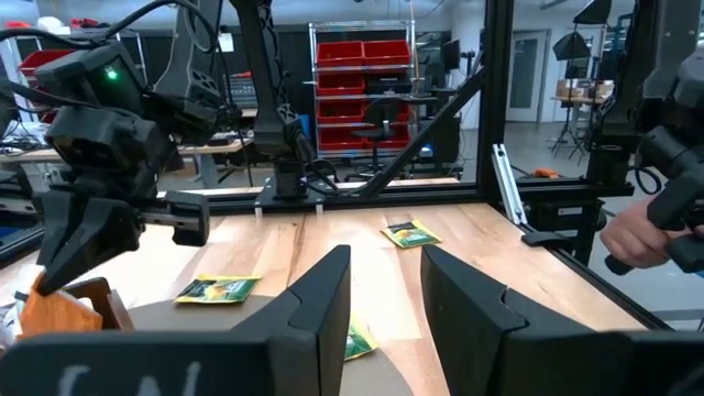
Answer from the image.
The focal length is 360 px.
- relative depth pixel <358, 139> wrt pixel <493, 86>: 326.7 cm
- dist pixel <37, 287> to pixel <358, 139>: 369.5 cm
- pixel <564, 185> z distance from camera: 66.9 cm
